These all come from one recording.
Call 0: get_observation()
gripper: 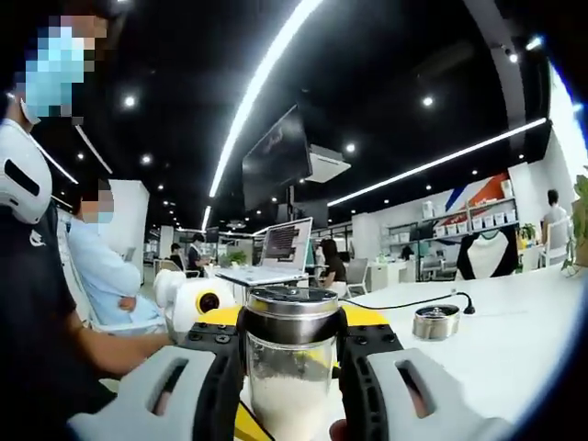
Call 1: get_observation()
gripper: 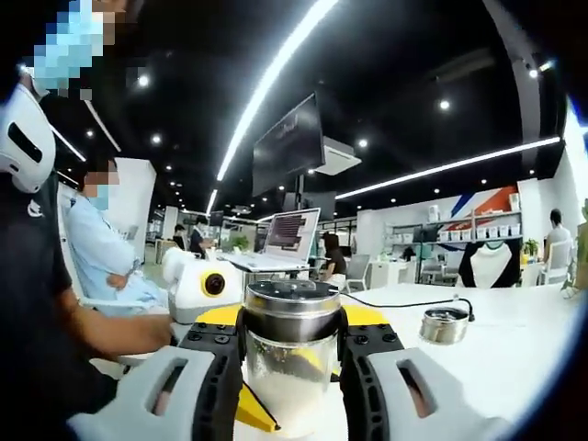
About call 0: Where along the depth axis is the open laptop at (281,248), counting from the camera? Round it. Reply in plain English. The estimated depth of the open laptop at (281,248) from the camera is 0.9 meters.
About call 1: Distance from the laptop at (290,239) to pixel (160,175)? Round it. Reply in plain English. The distance separating pixel (160,175) and the laptop at (290,239) is roughly 6.1 meters.
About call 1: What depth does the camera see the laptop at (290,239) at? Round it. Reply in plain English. The camera is separated from the laptop at (290,239) by 0.9 meters.
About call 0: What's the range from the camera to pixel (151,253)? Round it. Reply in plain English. In camera coordinates, pixel (151,253) has a depth of 5.7 meters.
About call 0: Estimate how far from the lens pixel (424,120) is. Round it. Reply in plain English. Looking through the camera, pixel (424,120) is about 2.4 meters away.
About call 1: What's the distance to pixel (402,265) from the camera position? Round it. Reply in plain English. Pixel (402,265) has a depth from the camera of 3.4 meters.
